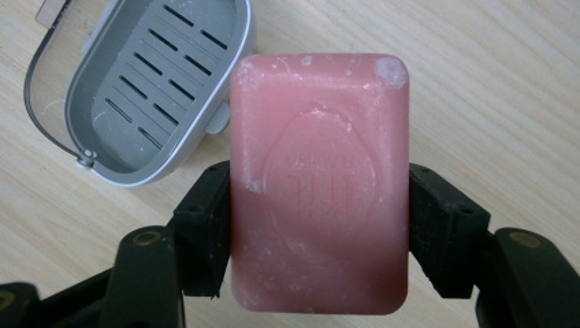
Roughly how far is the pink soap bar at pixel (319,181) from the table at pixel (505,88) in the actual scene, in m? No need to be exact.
0.18 m
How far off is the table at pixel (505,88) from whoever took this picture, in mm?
193 mm
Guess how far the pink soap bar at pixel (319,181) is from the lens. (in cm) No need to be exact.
8 cm
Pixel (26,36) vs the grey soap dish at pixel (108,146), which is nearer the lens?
the grey soap dish at pixel (108,146)
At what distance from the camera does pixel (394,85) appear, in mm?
79 mm
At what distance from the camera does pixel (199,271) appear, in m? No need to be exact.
0.07 m
